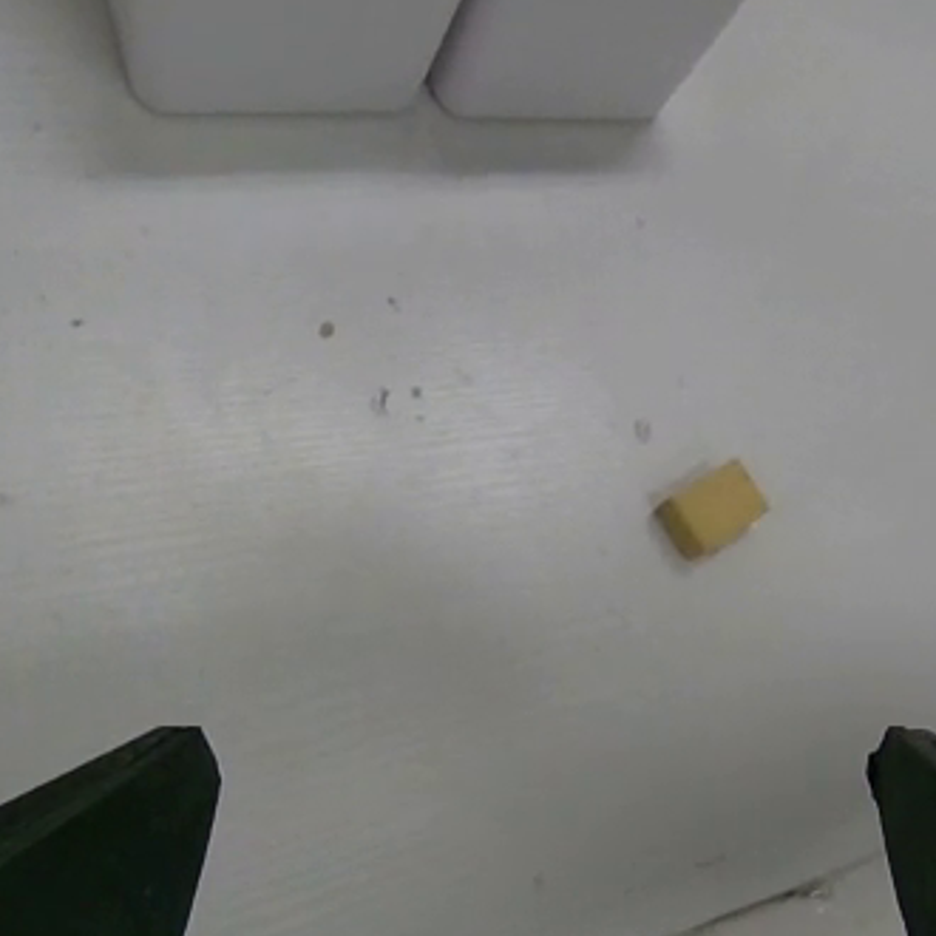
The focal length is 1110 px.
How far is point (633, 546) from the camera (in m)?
0.363
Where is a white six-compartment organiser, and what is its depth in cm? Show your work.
Position in the image: (582, 24)
Endpoints: (117, 25), (724, 25)
Apparent span = 724 − 117 = 607 px
Real span ≈ 18.8 cm
Distance = focal length × real span ÷ apparent span = 1110 × 18.8 ÷ 607 = 34.4 cm
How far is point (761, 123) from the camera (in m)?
0.437
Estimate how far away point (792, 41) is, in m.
0.457
